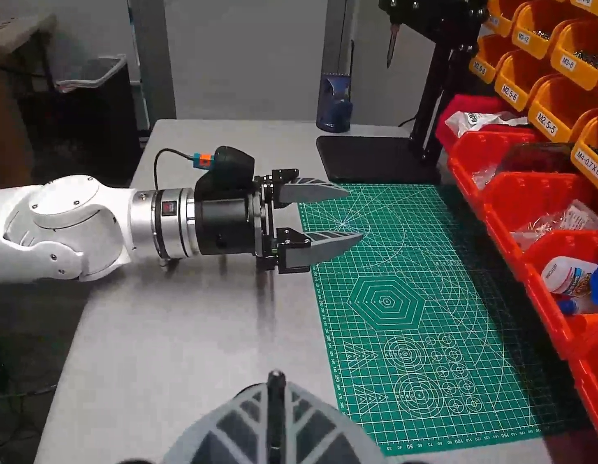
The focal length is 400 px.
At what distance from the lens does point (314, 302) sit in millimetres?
470

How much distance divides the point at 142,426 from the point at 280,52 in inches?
86.95

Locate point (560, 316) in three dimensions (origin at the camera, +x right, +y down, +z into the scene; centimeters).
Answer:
(22.4, 6.8, 32.3)

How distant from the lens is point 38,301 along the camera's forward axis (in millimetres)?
1520

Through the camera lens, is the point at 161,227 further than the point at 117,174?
No

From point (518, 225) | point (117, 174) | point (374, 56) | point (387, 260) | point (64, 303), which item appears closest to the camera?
point (518, 225)

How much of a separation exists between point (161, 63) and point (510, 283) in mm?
2209

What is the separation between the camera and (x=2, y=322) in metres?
1.416

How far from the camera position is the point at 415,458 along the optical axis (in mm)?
333

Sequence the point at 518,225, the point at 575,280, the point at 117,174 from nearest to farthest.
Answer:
1. the point at 575,280
2. the point at 518,225
3. the point at 117,174

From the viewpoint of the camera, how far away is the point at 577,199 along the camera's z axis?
0.440 metres

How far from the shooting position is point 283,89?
2346mm

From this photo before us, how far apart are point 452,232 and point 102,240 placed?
477 mm

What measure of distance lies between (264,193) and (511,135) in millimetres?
328

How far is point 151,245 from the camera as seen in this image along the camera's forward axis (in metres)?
0.400

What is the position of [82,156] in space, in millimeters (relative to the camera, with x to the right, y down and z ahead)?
(-1211, -448, 2180)

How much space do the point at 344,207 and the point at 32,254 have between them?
0.429 meters

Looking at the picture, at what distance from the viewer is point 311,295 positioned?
478 mm

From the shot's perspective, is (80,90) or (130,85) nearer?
(80,90)

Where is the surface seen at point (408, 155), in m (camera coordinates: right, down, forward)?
(0.202, -0.142, 0.754)

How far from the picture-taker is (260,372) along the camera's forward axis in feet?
1.279

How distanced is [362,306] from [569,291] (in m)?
0.214
